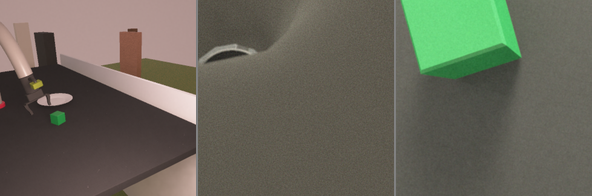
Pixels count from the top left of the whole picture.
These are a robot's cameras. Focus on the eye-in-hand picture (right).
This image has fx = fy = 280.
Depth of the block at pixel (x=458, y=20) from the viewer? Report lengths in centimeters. Close to 13.5 centimeters.
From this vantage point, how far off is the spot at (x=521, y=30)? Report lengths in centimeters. 17.3 centimeters or so.
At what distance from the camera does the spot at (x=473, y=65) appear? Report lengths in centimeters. Depth: 15.7 centimeters.
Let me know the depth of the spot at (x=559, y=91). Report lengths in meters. The depth is 0.167 meters.
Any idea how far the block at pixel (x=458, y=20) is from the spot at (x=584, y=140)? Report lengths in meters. About 0.099 meters.
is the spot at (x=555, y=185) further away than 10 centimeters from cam Yes.
